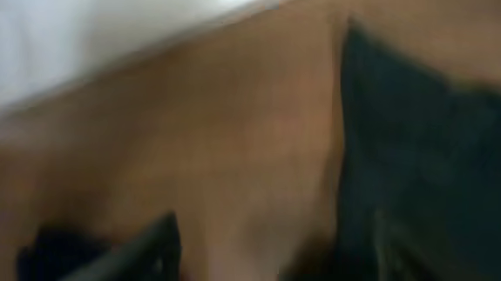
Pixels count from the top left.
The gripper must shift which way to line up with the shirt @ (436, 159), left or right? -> Looks like right.
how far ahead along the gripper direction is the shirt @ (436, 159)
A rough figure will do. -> I'd say 9 cm.
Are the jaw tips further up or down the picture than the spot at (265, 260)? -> In the picture, the jaw tips appear further up.
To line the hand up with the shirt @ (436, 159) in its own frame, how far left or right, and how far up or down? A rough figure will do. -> You'd move 11 cm to the right and 3 cm down.
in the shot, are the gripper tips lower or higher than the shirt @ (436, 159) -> The gripper tips are lower in the shot.
